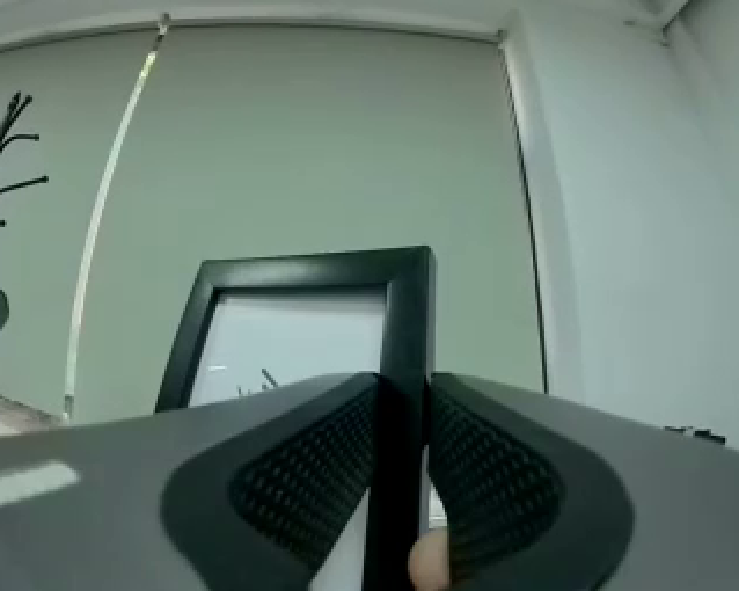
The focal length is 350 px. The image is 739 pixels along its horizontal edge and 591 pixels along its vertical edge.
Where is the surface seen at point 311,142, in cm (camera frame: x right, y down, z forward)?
(-23.2, -57.3, 123.8)

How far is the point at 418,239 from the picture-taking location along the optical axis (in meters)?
1.218

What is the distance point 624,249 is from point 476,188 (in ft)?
1.933

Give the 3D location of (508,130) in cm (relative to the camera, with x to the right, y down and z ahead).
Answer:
(58.6, -67.3, 127.5)

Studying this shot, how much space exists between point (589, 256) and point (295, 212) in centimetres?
102.7

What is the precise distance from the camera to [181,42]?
126.4cm

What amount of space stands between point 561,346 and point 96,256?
1.711 metres

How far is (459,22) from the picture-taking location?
4.066ft

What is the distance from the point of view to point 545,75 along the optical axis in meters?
1.090

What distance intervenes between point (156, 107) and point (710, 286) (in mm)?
2403

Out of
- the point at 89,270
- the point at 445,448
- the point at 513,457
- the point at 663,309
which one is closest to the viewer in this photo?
the point at 513,457

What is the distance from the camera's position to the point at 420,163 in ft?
4.089

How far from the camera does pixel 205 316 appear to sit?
145 millimetres

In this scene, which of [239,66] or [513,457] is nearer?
[513,457]

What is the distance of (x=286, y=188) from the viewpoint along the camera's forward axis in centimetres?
121.7

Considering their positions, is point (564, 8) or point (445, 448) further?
point (564, 8)

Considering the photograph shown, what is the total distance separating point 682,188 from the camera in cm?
107.0

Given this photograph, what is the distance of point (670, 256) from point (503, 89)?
0.998 meters

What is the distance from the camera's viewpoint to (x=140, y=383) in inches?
44.88

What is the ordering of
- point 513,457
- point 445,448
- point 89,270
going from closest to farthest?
point 513,457
point 445,448
point 89,270

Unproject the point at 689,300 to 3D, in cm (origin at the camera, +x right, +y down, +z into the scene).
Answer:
(118.1, 8.8, 102.8)

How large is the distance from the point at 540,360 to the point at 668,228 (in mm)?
712

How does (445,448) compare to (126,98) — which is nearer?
(445,448)
